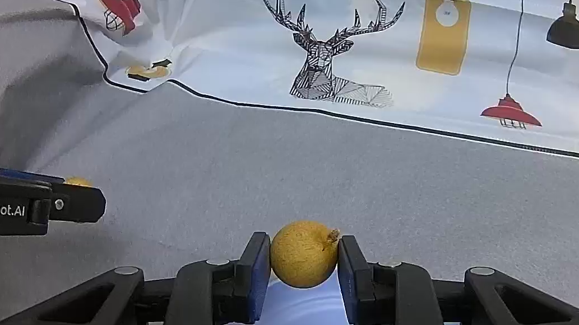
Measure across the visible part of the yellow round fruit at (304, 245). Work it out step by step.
Real size: about 2.2 cm
Endpoints: (300, 288), (307, 221)
Apparent size = sqrt((307 - 300)^2 + (288 - 221)^2) = 67 px
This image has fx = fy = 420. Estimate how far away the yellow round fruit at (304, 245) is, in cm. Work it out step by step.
Distance from the camera = focal length * real size / apparent size = 420 * 2.2 / 67 = 13.8 cm
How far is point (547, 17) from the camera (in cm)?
46.3
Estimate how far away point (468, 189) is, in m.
0.39
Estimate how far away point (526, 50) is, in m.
0.49
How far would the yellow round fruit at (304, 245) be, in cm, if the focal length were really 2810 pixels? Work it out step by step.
Distance from the camera = focal length * real size / apparent size = 2810 * 2.2 / 67 = 92.3 cm
